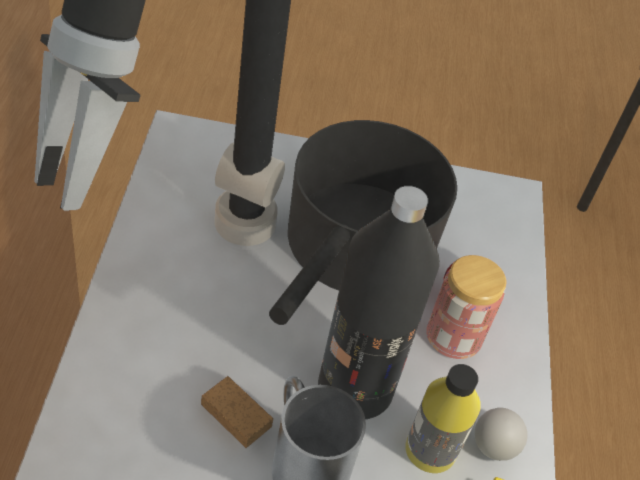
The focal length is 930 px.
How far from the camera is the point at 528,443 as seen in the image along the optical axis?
41.03 inches

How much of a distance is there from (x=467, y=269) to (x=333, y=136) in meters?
0.269

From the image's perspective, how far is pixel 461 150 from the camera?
2.474 m

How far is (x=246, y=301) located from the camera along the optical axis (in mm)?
1122

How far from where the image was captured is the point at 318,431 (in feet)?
3.269

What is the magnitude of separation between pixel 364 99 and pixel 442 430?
5.655ft

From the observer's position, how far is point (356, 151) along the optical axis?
48.36 inches

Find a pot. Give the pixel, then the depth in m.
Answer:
[355, 195], 1.259 m

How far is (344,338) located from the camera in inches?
37.15

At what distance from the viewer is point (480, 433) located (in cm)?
99.8

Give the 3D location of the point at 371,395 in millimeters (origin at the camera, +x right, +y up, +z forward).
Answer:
(55, -167, 997)

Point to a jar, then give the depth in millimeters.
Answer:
(466,306), 1029 millimeters

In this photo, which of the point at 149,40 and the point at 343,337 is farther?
the point at 149,40

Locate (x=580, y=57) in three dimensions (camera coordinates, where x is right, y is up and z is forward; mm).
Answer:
(791, 554, 2825)

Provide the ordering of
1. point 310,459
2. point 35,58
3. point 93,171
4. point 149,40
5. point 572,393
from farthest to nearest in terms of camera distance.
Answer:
point 149,40
point 572,393
point 35,58
point 310,459
point 93,171

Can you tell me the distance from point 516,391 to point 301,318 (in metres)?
0.267

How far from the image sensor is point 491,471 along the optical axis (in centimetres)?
101.3

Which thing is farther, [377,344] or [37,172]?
[377,344]

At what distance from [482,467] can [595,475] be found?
0.968 meters
